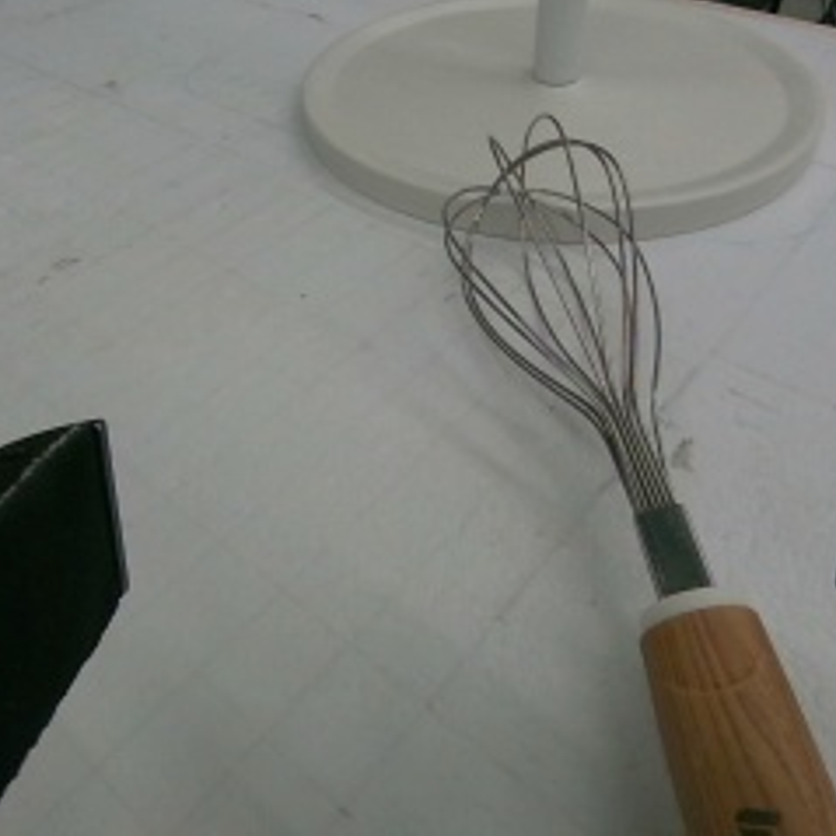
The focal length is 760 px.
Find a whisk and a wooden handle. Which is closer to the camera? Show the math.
Whisk: pixel (554, 285), depth ≈ 23.3 cm
Wooden handle: pixel (750, 778), depth ≈ 11.1 cm
Compare the depths: 11.1 < 23.3
Closer: wooden handle
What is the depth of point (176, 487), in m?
0.182
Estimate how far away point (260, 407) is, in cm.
20.0
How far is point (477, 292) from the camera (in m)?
0.231
